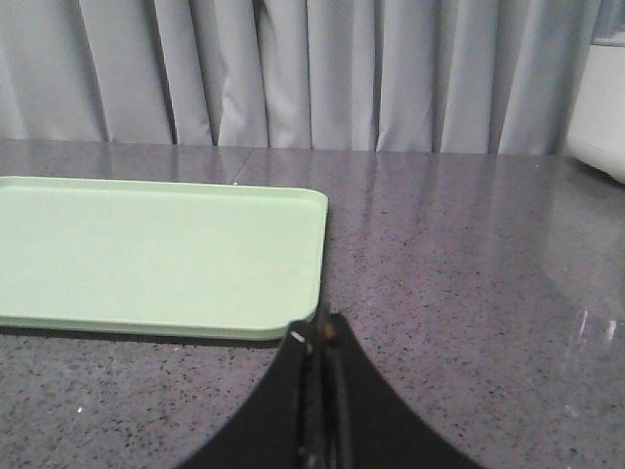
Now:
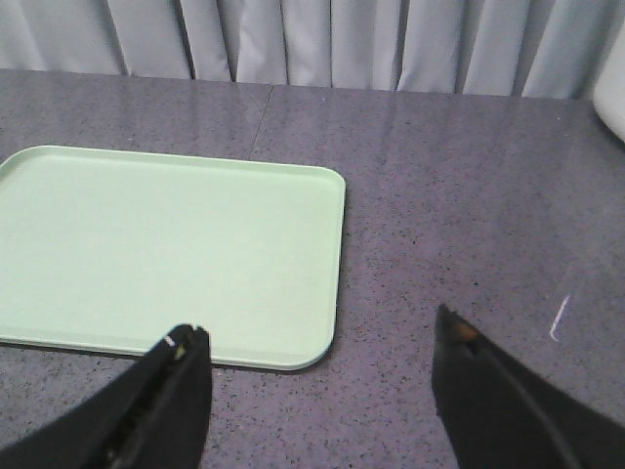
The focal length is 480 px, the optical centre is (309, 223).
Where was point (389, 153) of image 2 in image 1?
[372, 186]
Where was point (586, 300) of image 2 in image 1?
[604, 284]
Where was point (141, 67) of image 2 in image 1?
[123, 132]
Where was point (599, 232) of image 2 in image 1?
[601, 236]
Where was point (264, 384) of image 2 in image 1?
[232, 357]
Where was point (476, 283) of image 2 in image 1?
[478, 273]
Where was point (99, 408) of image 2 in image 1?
on the gripper
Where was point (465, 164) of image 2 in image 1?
[450, 193]
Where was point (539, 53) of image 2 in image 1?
[509, 109]
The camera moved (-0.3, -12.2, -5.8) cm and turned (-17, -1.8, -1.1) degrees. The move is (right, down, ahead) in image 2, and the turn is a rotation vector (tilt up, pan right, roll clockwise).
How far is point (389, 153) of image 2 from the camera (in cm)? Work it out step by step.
In image 1: (372, 186)
Lens distortion: small
Without the rotation = (372, 186) rotated by (17, 1.8, 1.1) degrees = (395, 36)
Shift in y = 36 - 153 = -117 px
Pixels from centre = 36 - 223 = -187 px
Depth = (focal length × move down - pixels from centre × move ahead) / shift = (480 × (-12.2) - (-187) × (-5.8)) / (-117) = (-5856 - 1084.6) / (-117) = -6940.6 / (-117) = 59.3 cm
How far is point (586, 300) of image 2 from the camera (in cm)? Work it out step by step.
In image 1: (604, 284)
Lens distortion: small
Without the rotation = (604, 284) rotated by (17, 1.8, 1.1) degrees = (627, 146)
Shift in y = 146 - 300 = -154 px
Pixels from centre = 146 - 223 = -77 px
Depth = (focal length × move down - pixels from centre × move ahead) / shift = (480 × (-12.2) - (-77) × (-5.8)) / (-154) = (-5856 - 446.6) / (-154) = -6302.6 / (-154) = 40.9 cm
